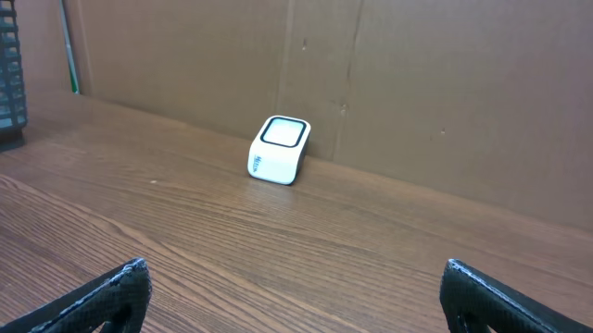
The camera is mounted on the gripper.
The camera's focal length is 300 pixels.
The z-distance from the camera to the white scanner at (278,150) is 52.3 cm.
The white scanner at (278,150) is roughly 9.5 cm across.
